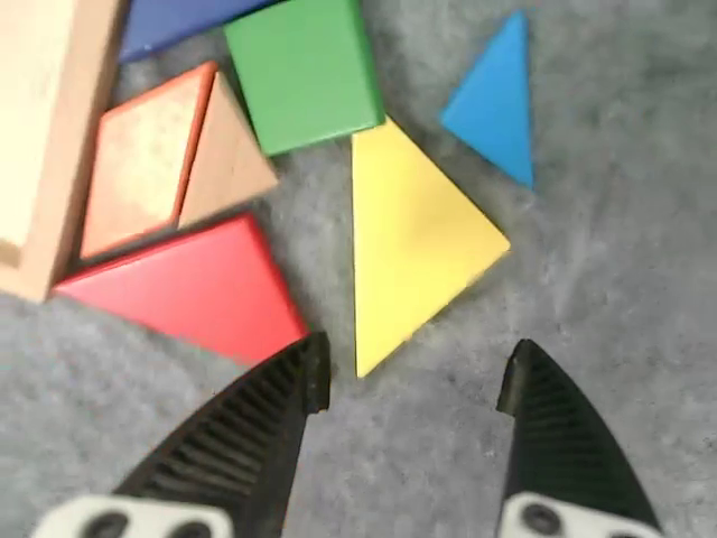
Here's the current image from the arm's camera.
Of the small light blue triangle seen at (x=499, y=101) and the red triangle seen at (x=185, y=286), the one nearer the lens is the small light blue triangle.
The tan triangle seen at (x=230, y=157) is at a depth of fifteen centimetres.
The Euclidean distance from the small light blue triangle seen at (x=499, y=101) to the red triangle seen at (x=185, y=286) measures eleven centimetres.
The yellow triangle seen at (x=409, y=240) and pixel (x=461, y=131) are four centimetres apart.
